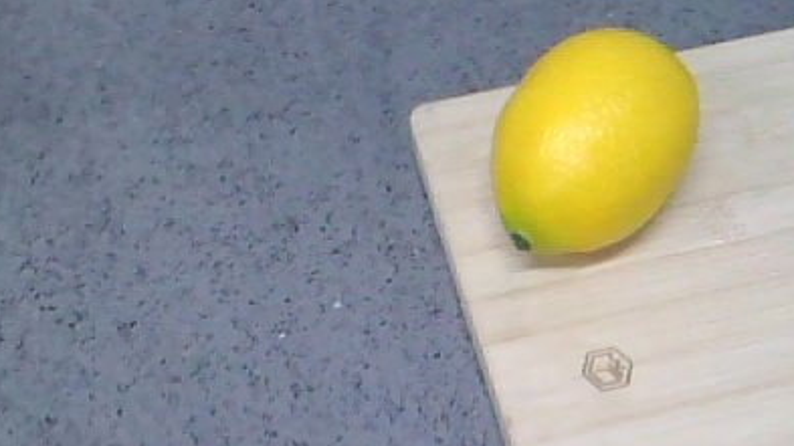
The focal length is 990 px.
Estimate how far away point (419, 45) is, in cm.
45.5
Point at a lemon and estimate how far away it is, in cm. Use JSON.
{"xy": [594, 132], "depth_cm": 32.4}
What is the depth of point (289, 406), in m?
0.36
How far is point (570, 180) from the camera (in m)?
0.33
